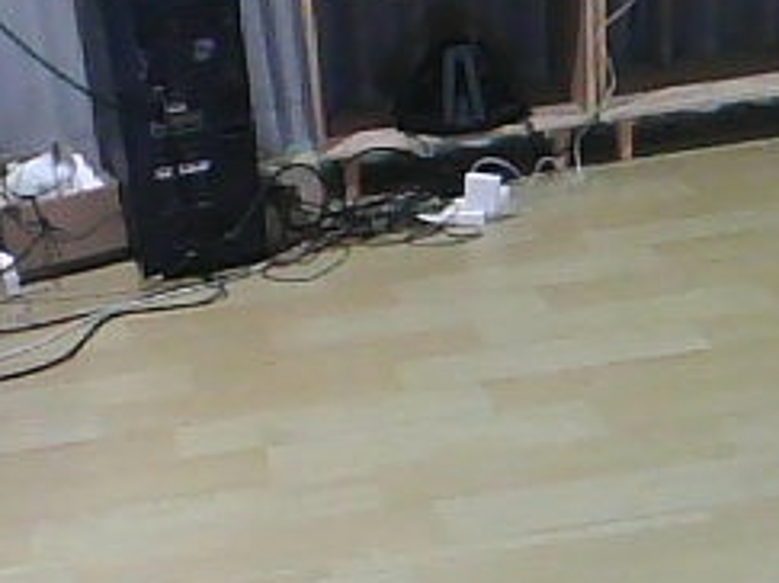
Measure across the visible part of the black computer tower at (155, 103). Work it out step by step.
Actual size ≈ 27.1 cm
Opposite edges: (95, 113), (247, 89)
Apparent size = √((247 - 95)² + (113 - 89)²) = 154 px
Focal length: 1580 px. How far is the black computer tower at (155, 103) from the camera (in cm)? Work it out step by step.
Distance = focal length × actual size / apparent size = 1580 × 27.1 / 154 = 278.0 cm
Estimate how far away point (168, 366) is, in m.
2.42
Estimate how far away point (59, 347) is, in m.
2.55
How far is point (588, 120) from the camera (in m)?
2.96
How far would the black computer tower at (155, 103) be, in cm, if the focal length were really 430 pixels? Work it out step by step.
Distance = focal length × actual size / apparent size = 430 × 27.1 / 154 = 75.7 cm
